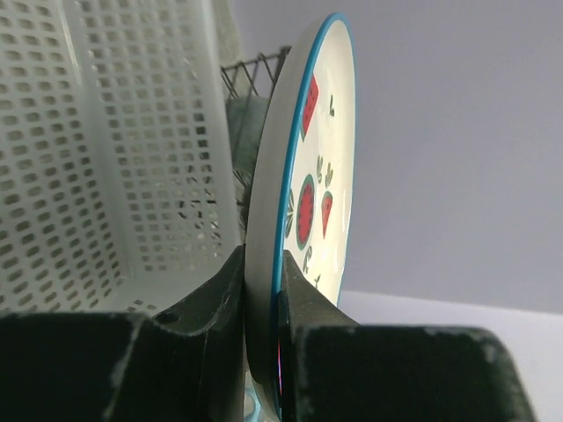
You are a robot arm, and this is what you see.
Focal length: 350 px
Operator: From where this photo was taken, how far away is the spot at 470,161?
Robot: approximately 24.6 inches
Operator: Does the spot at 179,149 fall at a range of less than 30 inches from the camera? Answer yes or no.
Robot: yes
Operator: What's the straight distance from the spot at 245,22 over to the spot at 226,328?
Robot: approximately 21.7 inches
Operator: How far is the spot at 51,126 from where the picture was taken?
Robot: approximately 9.4 inches
